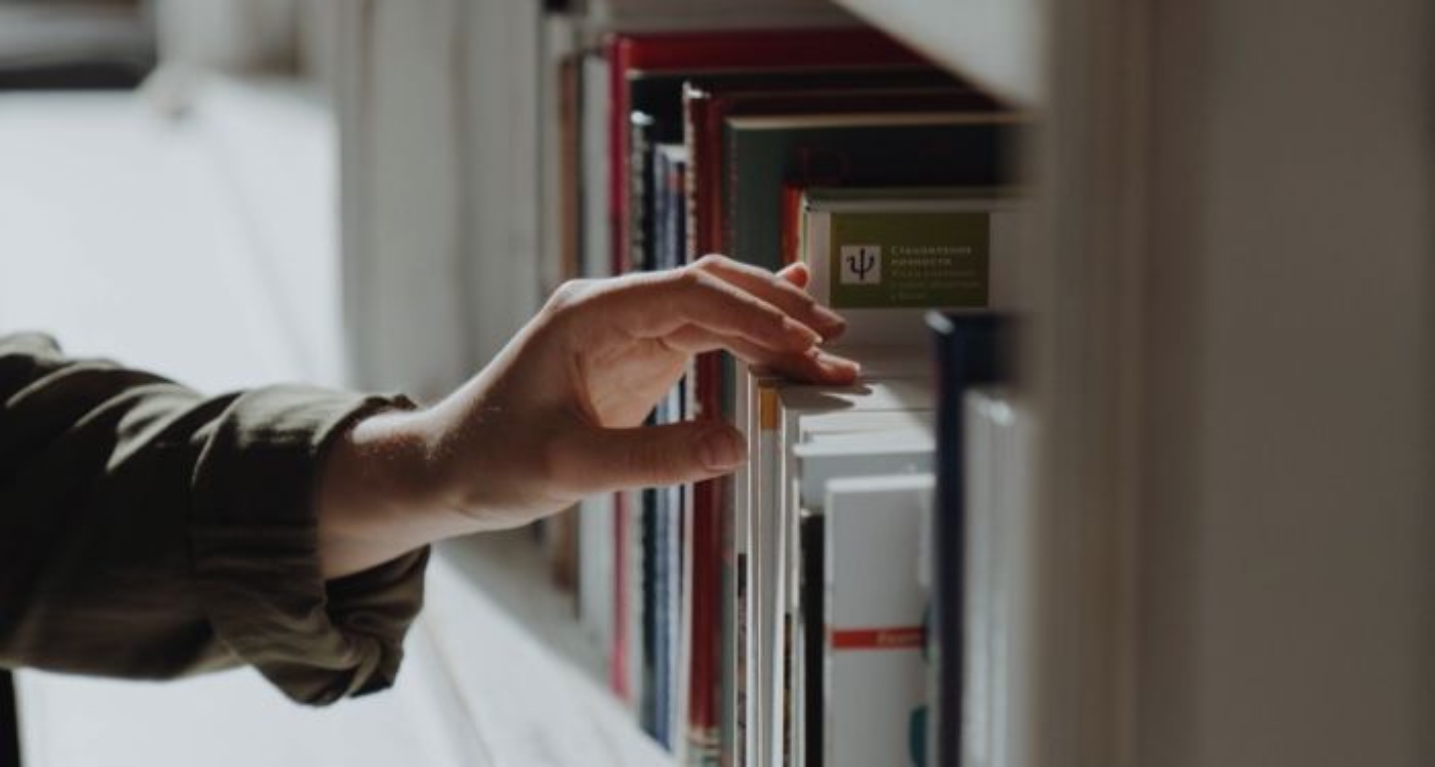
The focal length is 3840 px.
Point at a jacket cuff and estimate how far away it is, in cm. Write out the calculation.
Location: (283, 550)
Opposite edges: (247, 394), (337, 698)
Span in pixels = √((337 − 247)² + (698 − 394)²) = 317 px
Actual span ≈ 13.5 cm
Depth = focal length × actual span / span in pixels = 3840 × 13.5 / 317 = 163.5 cm
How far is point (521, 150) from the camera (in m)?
2.104
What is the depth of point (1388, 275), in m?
1.077
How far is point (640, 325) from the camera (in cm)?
151.3
